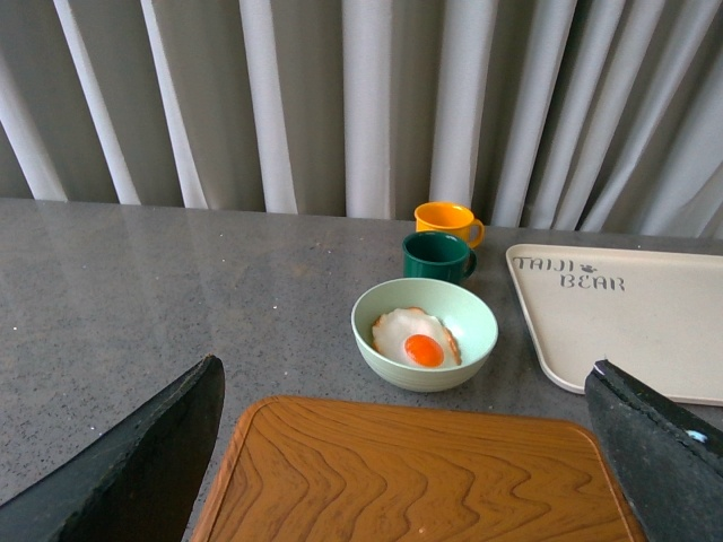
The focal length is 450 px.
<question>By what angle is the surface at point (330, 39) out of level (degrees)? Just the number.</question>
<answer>83</answer>
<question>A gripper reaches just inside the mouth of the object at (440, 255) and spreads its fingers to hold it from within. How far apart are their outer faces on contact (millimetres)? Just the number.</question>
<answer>65</answer>
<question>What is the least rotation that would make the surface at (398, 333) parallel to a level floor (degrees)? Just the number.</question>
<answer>10</answer>
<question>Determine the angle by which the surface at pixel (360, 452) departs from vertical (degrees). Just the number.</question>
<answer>89</answer>
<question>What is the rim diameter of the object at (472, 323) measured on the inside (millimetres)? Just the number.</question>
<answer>130</answer>
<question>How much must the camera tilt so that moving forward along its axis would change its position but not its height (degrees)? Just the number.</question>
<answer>32</answer>
